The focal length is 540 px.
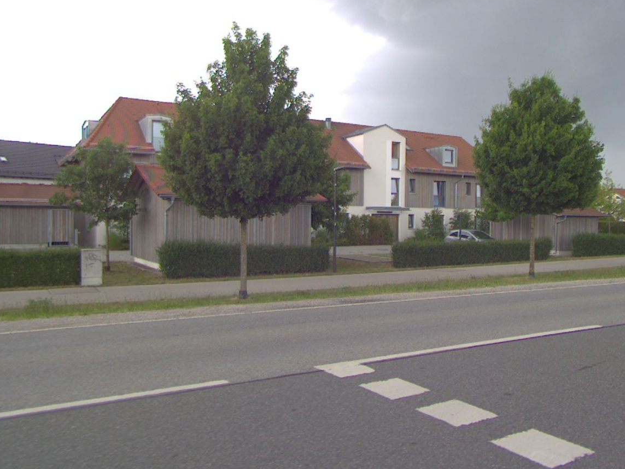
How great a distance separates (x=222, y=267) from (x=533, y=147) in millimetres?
11853

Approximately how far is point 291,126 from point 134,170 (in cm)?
1214

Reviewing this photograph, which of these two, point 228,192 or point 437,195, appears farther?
point 437,195

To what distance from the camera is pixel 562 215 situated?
1319 inches

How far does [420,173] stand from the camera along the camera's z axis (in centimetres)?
4631

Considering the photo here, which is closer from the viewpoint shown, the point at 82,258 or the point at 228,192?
the point at 228,192

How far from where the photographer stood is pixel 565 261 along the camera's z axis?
25521 mm

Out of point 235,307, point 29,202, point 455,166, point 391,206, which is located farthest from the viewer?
point 455,166

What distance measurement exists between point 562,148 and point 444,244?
331 inches

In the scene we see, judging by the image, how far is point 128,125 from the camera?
34.7 m

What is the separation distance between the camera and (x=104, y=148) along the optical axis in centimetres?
2155

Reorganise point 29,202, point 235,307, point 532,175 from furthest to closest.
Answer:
point 29,202 → point 532,175 → point 235,307

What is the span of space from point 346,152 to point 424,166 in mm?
7437

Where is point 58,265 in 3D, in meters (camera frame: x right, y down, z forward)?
(-8.15, 0.96, 17.06)

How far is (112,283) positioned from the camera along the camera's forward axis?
54.0 feet

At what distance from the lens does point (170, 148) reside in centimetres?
1324

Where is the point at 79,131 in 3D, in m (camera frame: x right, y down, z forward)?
(-16.66, -7.11, 37.85)

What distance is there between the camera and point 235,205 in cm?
1335

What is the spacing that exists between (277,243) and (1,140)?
50890mm

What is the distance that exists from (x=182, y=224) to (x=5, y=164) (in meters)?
44.9

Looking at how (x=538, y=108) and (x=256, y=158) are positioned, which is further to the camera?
(x=538, y=108)

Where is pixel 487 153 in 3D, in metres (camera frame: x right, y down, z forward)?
(6.38, -2.84, 19.80)

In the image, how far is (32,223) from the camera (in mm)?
30739
